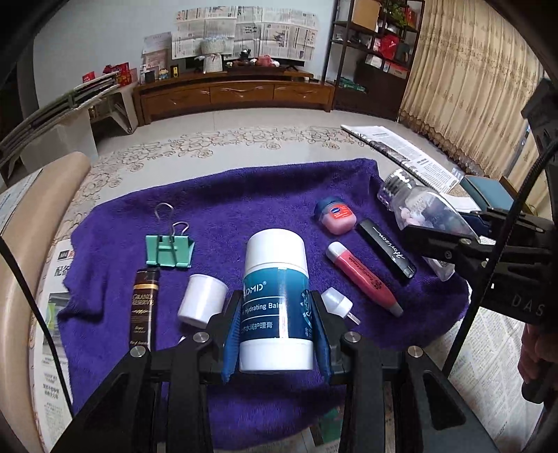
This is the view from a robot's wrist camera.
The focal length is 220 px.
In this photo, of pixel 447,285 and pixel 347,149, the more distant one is pixel 347,149.
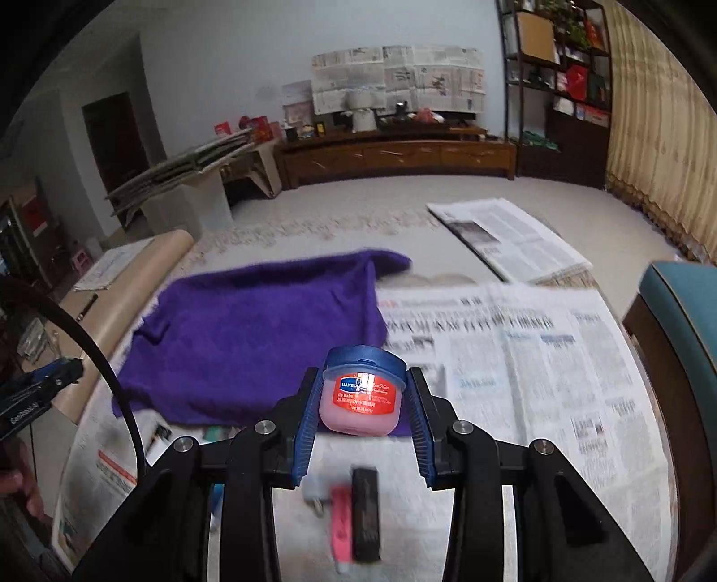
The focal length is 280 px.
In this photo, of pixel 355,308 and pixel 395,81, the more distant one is pixel 395,81.
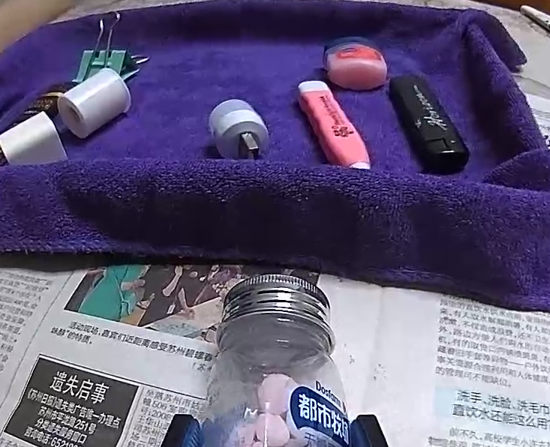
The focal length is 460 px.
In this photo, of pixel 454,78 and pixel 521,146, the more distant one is pixel 454,78.
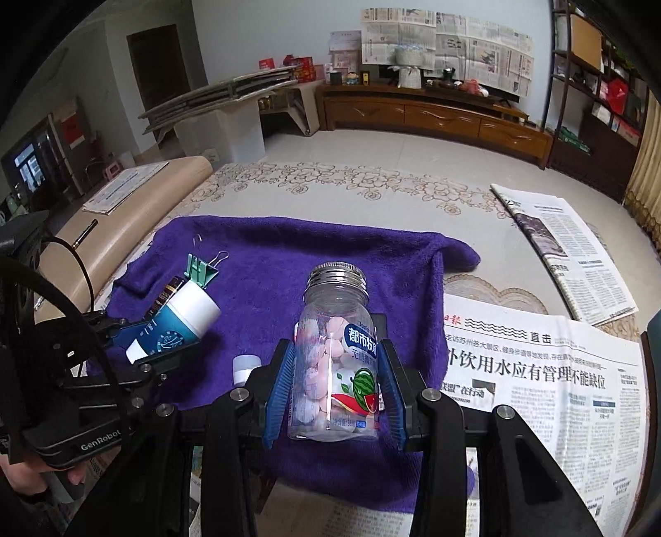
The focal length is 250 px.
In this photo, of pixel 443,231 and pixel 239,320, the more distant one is pixel 443,231.
